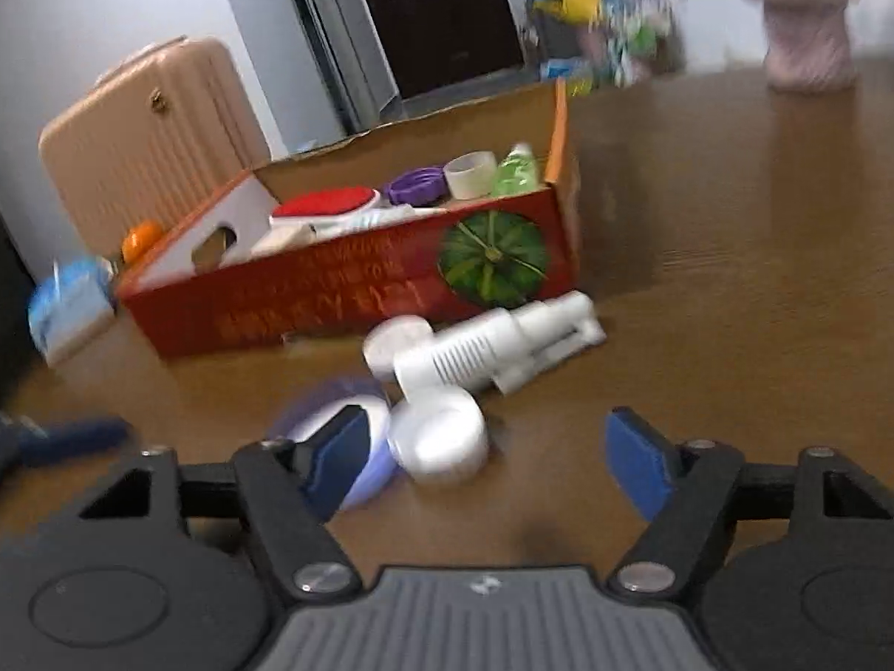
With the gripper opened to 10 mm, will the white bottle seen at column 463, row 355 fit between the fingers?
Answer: No.
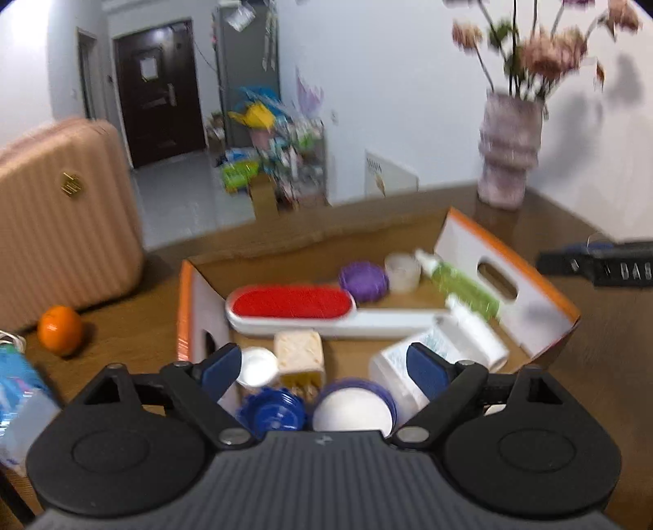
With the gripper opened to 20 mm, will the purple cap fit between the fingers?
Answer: No.
